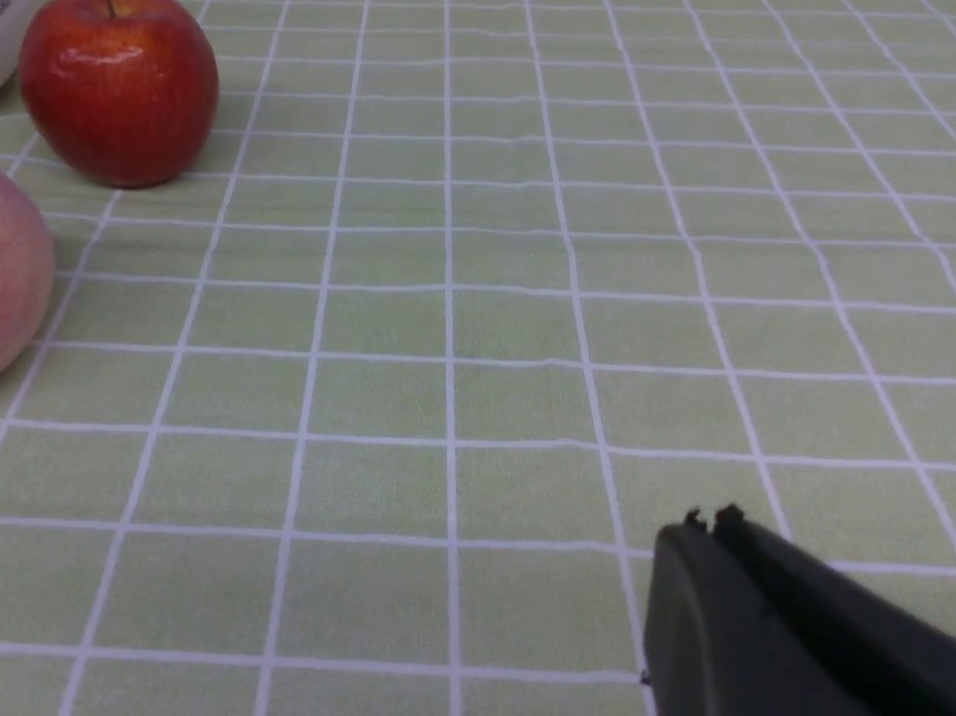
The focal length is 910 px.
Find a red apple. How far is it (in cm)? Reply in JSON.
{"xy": [117, 74], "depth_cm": 35.1}
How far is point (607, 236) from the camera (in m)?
0.372
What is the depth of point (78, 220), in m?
0.382
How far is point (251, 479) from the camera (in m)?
0.279
